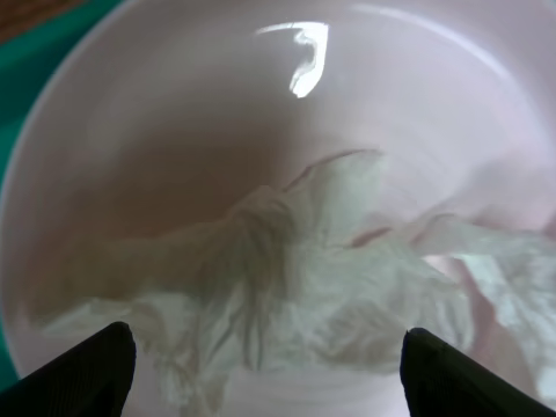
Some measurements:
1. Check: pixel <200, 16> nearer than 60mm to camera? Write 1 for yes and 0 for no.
0
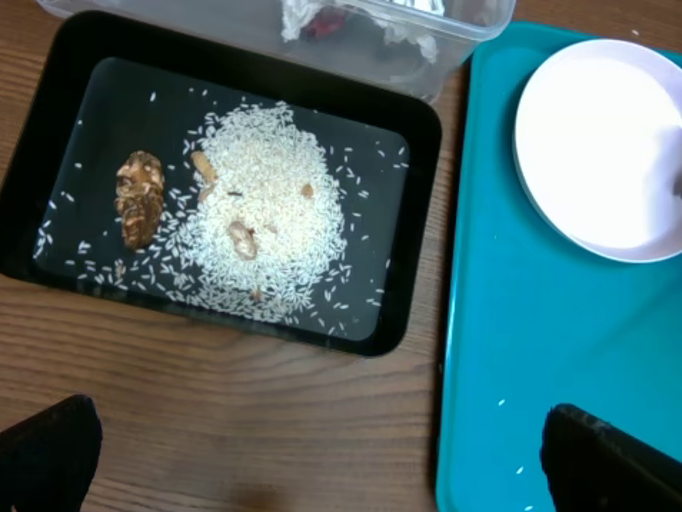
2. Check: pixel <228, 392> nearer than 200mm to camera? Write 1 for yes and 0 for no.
0
